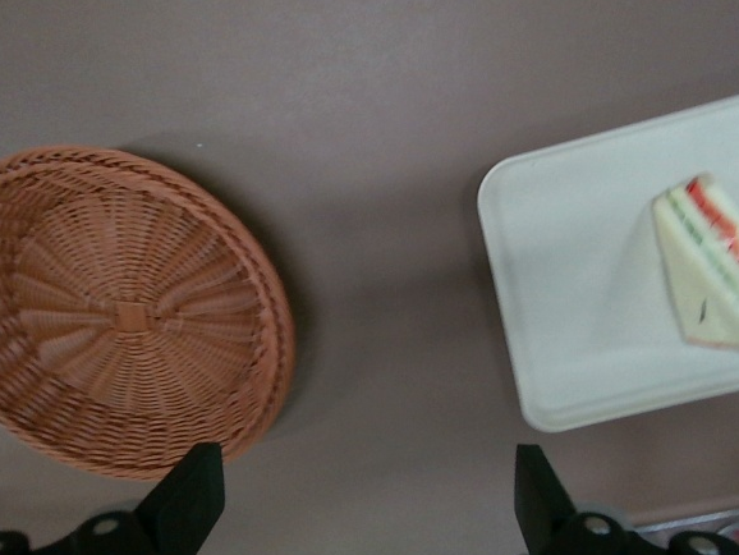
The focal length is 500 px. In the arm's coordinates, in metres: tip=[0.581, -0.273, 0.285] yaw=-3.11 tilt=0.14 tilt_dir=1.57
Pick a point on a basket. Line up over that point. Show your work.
Basket: pixel (146, 324)
Going straight down, the gripper lands at: (395, 252)
Error right in the picture: about -0.222 m
Error up in the picture: about -0.060 m
Picture right, in the arm's axes = (cos(yaw), sin(yaw)) = (cos(-3.11), sin(-3.11)) = (-1.000, -0.032)
Picture up, in the arm's axes = (-sin(yaw), cos(yaw)) = (0.032, -1.000)
Move = error right * picture right + error up * picture up = -0.222 * (-1.000, -0.032) + (-0.060) * (0.032, -1.000) = (0.220, 0.067) m
Goal = tip + move = (0.581, -0.273) + (0.220, 0.067) = (0.801, -0.206) m
Distance to move = sqrt(0.220^2 + 0.067^2) = 0.230 m
Lined up before the move (within 0.02 m)? 0.230 >= 0.02, so no
